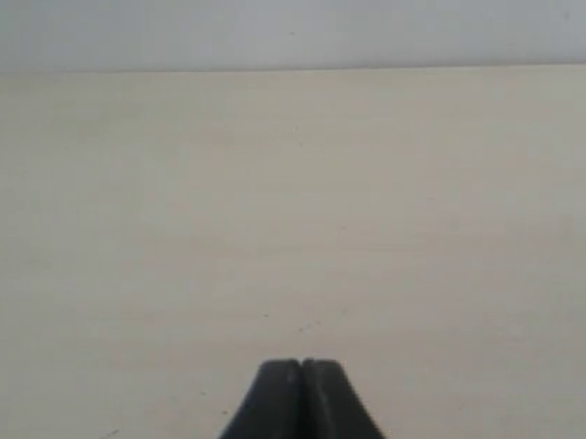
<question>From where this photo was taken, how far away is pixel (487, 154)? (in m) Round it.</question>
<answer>I'd say 0.52m.</answer>
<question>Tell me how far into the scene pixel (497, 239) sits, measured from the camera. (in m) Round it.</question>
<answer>I'd say 0.43m.</answer>
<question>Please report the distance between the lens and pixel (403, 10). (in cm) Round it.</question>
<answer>It's roughly 64cm from the lens.</answer>
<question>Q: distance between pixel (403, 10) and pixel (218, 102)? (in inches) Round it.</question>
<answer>Close to 7in.</answer>
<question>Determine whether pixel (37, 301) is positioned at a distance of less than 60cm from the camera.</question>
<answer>Yes</answer>
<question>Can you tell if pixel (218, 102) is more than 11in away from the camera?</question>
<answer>Yes</answer>
